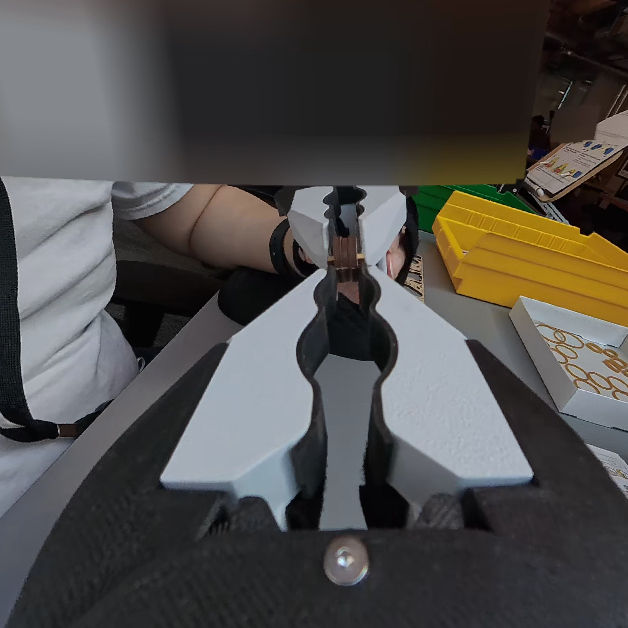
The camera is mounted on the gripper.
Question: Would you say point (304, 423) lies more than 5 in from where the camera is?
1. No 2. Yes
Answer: 1

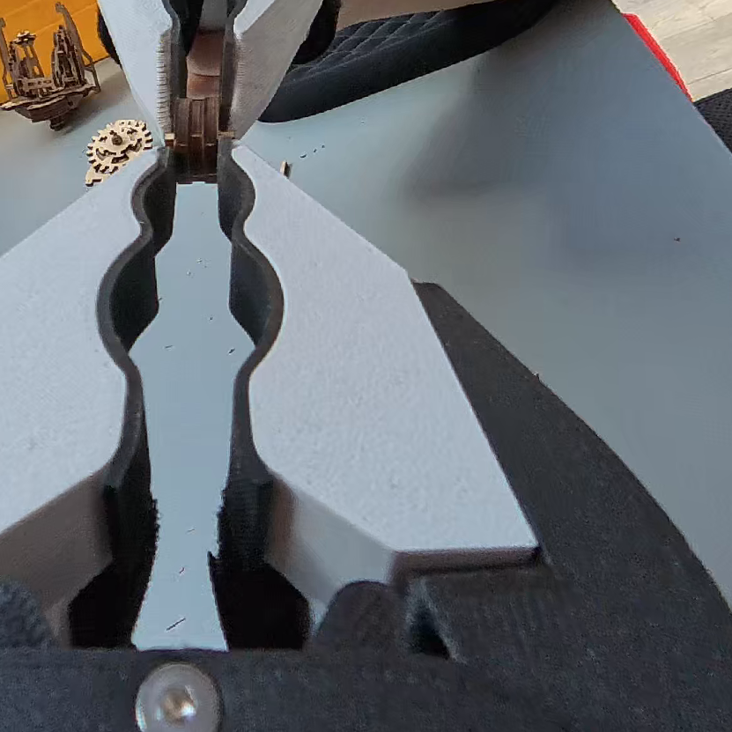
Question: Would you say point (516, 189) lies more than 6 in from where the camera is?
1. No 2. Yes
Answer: 2

